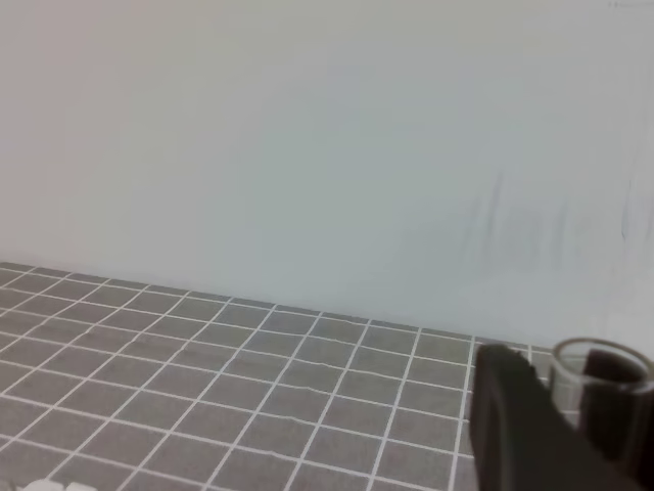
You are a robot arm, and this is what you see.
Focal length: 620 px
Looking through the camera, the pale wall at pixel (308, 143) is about 544 mm away.
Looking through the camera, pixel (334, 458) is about 411 mm away.
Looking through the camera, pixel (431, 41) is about 479 mm away.
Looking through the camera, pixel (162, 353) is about 530 mm away.
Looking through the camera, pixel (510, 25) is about 458 mm away.
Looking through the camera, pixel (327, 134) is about 535 mm away.
